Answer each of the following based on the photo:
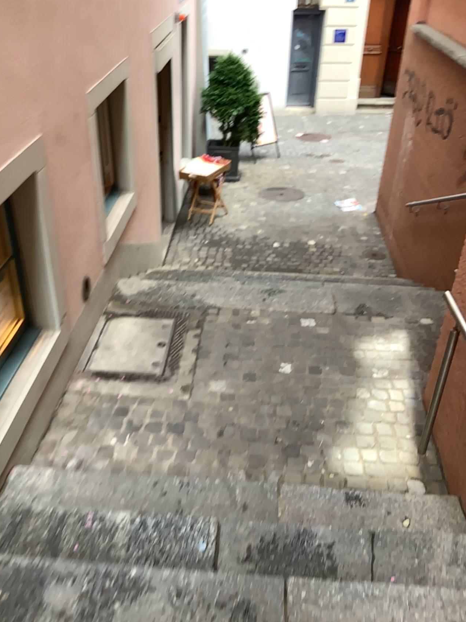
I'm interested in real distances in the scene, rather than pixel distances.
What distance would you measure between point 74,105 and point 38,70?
611 millimetres

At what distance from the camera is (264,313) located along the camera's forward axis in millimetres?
4401

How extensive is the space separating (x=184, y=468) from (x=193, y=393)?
645mm

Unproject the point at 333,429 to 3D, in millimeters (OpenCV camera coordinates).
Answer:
(558, 654, 3322)

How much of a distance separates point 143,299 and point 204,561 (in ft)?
8.47

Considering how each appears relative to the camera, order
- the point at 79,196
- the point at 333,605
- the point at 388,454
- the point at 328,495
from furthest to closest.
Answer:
the point at 79,196 > the point at 388,454 > the point at 328,495 > the point at 333,605

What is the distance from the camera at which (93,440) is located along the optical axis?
316cm

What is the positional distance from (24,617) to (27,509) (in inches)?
26.4

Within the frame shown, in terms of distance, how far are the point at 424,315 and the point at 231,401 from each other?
174 centimetres

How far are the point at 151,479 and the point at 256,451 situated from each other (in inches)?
23.8

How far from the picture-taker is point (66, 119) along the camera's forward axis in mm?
3260

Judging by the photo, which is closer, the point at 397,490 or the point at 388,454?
the point at 397,490

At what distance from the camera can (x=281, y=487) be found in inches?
111

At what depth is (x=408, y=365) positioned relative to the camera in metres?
3.86

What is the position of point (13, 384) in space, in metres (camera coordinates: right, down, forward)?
(-1.03, 0.35, 2.78)

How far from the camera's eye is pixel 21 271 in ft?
10.3

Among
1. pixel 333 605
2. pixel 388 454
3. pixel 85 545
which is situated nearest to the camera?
pixel 333 605

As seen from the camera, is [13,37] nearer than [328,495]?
Yes

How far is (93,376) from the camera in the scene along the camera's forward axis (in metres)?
3.65

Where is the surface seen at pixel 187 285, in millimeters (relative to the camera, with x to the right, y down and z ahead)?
(-364, -204, 4745)

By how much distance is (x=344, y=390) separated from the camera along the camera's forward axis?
11.9 ft

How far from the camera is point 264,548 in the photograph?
7.52 ft

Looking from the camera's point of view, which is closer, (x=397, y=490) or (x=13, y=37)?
(x=13, y=37)
